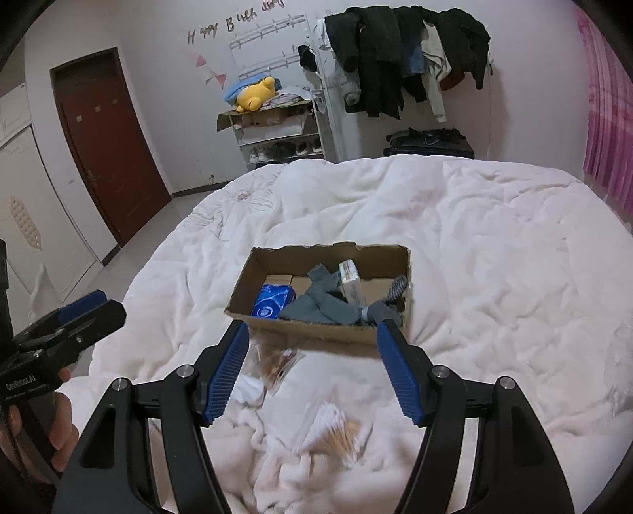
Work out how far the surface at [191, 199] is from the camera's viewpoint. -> 110.8 inches.
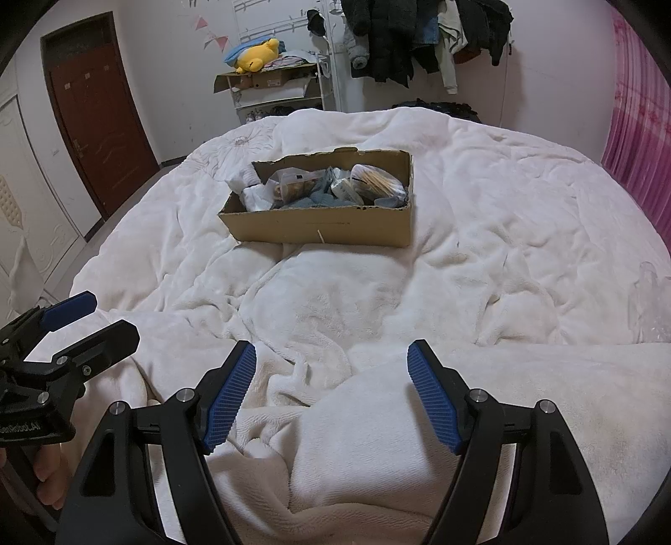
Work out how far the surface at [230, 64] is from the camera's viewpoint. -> 54.9 inches.
